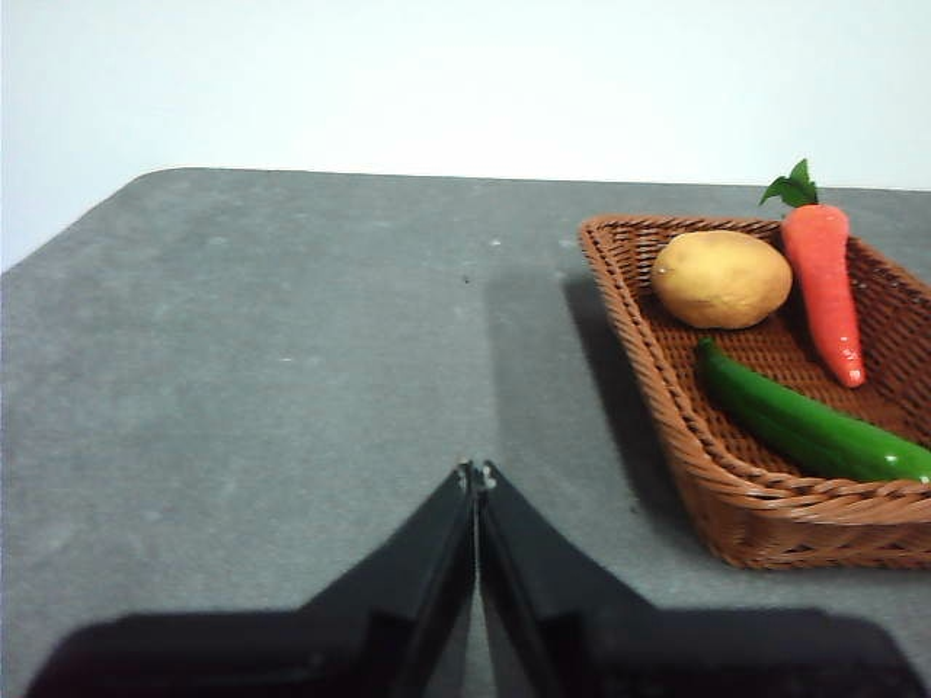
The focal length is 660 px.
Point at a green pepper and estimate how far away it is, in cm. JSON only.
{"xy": [800, 422], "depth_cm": 30.6}
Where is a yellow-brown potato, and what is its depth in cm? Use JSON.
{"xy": [723, 278], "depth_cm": 38.7}
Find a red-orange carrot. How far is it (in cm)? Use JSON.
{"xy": [825, 285], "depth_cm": 40.3}
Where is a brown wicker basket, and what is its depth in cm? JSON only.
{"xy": [684, 438], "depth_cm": 25.7}
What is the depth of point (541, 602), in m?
0.08
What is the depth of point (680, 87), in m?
0.70
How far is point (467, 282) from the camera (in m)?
0.49
